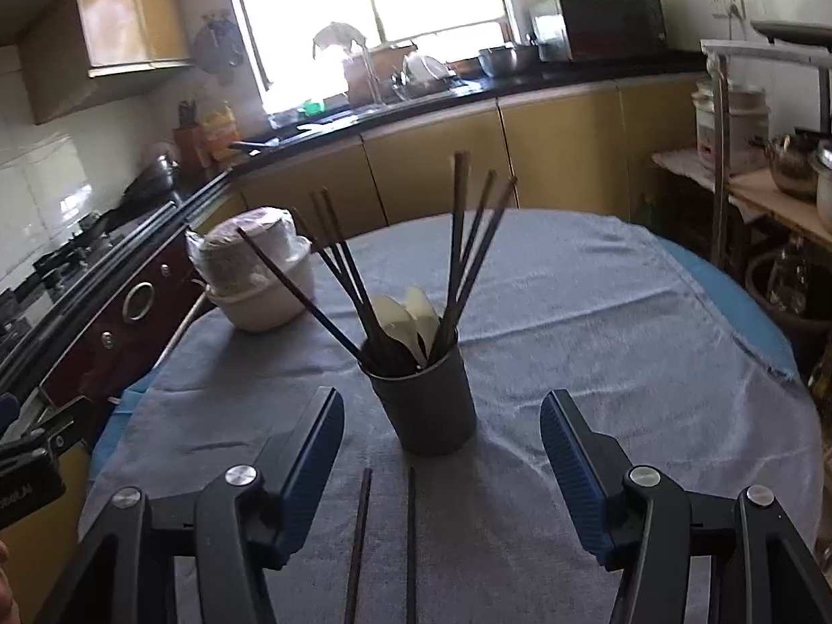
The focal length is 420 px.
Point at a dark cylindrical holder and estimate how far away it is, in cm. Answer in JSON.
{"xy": [429, 407], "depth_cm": 31.4}
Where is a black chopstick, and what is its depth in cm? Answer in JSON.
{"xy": [365, 481], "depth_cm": 33.4}
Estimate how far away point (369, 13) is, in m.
1.516
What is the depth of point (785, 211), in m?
0.564
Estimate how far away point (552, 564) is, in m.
0.235
